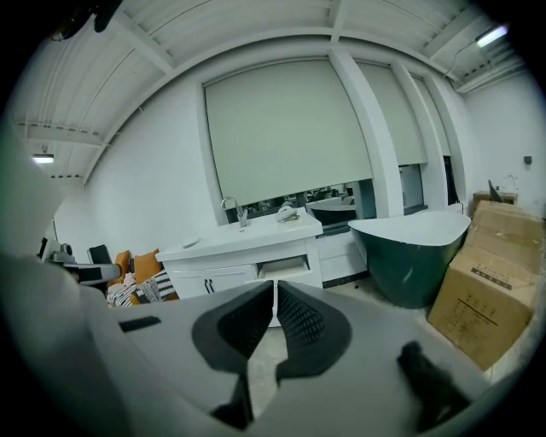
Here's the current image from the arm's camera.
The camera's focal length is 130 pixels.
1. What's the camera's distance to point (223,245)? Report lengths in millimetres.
593 millimetres
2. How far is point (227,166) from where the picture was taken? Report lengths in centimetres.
123.2 centimetres
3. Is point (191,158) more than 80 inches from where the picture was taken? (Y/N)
N
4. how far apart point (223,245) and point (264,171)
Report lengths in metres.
0.863 metres
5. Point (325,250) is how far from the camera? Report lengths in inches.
43.1 inches
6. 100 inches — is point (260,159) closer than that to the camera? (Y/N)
Y
